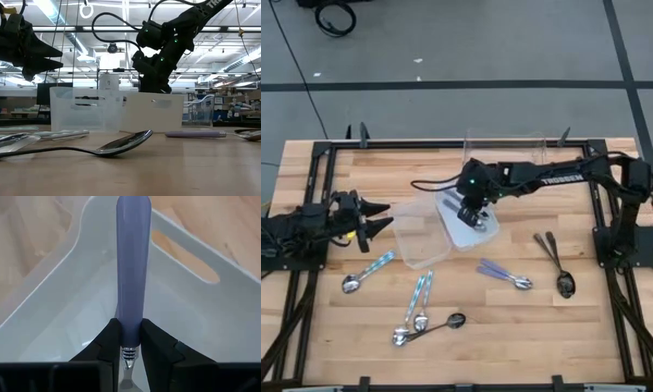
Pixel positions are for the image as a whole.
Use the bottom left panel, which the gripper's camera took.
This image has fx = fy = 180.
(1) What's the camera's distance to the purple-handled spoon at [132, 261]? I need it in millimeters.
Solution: 85 mm
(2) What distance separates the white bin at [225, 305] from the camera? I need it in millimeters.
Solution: 172 mm
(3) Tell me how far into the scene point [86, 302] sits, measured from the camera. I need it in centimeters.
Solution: 17.6 cm
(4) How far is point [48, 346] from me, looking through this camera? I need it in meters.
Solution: 0.169 m
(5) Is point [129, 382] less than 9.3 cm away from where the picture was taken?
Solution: no
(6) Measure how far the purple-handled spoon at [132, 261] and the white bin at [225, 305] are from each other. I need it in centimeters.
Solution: 12.8 cm
